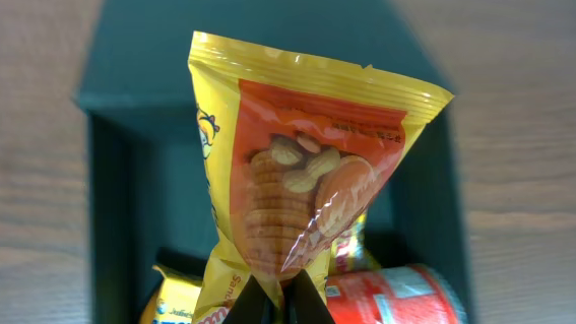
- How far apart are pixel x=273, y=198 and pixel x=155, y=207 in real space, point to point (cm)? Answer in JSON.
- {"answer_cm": 16.6}
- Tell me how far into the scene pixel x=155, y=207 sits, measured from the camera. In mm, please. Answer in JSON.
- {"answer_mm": 220}
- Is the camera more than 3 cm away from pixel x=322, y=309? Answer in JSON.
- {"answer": true}
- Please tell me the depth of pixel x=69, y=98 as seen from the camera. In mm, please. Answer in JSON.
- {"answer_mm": 222}
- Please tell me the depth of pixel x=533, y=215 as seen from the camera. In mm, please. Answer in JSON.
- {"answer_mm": 291}
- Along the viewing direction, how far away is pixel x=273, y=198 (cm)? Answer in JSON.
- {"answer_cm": 8.0}
